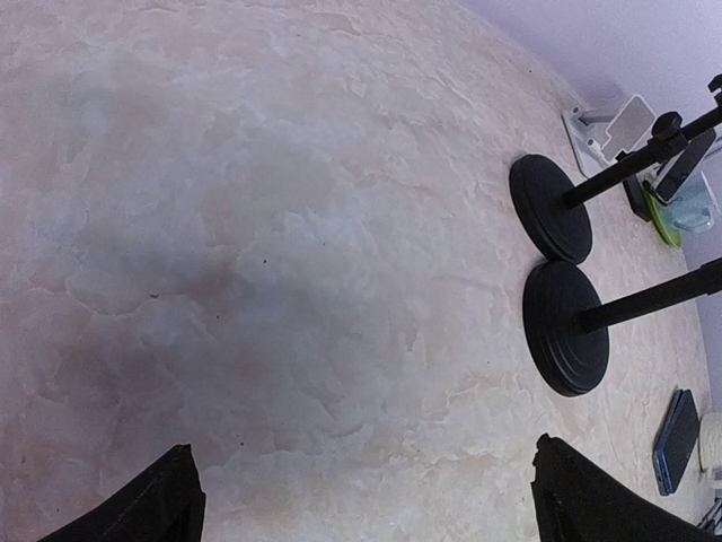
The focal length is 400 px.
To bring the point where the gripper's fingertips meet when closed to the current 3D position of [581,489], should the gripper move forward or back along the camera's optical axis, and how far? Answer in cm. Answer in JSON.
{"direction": "back", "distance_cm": 2.6}

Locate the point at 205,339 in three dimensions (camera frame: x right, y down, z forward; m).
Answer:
(-0.068, 0.029, 0.163)

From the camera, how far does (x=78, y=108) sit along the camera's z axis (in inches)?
6.34

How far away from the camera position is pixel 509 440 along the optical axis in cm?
22.8

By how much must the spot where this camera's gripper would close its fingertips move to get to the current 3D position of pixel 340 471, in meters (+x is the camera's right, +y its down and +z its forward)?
(-0.012, 0.043, 0.077)

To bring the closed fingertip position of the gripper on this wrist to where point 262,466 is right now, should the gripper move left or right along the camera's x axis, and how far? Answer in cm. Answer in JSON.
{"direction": "left", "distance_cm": 4.5}

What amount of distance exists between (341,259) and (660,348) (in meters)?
0.456

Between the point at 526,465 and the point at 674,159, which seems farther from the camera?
the point at 674,159

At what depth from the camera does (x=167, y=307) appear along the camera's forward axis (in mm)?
159

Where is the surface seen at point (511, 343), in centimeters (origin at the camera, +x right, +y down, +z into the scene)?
(10.2, 5.0, 25.8)

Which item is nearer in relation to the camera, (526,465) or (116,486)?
(116,486)

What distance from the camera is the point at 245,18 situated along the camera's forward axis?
0.240 meters

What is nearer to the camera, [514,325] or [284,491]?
[284,491]

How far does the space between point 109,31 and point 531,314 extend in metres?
0.345

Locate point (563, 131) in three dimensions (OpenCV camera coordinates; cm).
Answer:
(25.8, -17.9, 44.6)

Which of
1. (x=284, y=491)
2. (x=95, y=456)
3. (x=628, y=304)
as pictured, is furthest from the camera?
(x=628, y=304)

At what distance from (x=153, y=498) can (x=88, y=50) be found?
239 millimetres

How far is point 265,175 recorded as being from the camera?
206 millimetres

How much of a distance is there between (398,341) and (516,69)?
419mm

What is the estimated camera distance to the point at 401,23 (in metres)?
0.340

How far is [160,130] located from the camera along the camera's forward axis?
18.3 centimetres

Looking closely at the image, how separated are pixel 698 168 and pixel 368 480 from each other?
2.327 ft

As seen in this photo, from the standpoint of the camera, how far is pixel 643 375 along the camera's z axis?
1.179 feet

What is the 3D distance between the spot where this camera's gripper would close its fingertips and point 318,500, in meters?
0.088

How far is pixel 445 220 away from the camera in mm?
264

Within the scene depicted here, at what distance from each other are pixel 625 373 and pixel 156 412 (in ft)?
1.329

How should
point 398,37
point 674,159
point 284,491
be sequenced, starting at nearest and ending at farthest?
point 284,491
point 398,37
point 674,159
